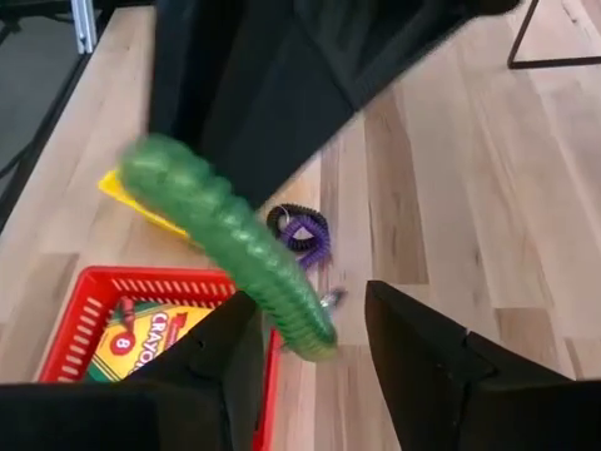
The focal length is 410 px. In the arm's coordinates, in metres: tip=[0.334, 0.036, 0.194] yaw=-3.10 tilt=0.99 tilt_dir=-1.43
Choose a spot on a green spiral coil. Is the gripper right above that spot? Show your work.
Green spiral coil: at (168, 179)
Where the gripper would land: (344, 429)
Gap right in the image: about -0.019 m
Gap up in the image: about -0.008 m (measured in the arm's xy plane; from this camera angle, the point appears above the landing spot)
Image right, in the arm's axes = (cos(yaw), sin(yaw)) = (cos(-3.10), sin(-3.10)) = (-0.999, -0.042)
Image up, in the arm's axes = (-sin(yaw), cos(yaw)) = (0.042, -0.999)
Move = gap right * image right + gap up * image up = -0.019 * (-0.999, -0.042) + (-0.008) * (0.042, -0.999) = (0.019, 0.009) m
Goal = tip + move = (0.334, 0.036) + (0.019, 0.009) = (0.353, 0.045) m
Distance to move = sqrt(0.019^2 + 0.009^2) = 0.021 m
Lined up (within 0.02 m)? 0.021 >= 0.02, so no
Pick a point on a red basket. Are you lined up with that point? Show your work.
Red basket: at (182, 287)
Where the gripper would land: (344, 429)
Gap right in the image: about -0.110 m
Gap up in the image: about 0.090 m
Image right, in the arm's axes = (cos(yaw), sin(yaw)) = (cos(-3.10), sin(-3.10)) = (-0.999, -0.042)
Image up, in the arm's axes = (-sin(yaw), cos(yaw)) = (0.042, -0.999)
Move = gap right * image right + gap up * image up = -0.110 * (-0.999, -0.042) + 0.090 * (0.042, -0.999) = (0.114, -0.085) m
Goal = tip + move = (0.334, 0.036) + (0.114, -0.085) = (0.448, -0.049) m
Distance to move = sqrt(0.114^2 + (-0.085)^2) = 0.142 m
Lined up (within 0.02 m)? 0.142 >= 0.02, so no
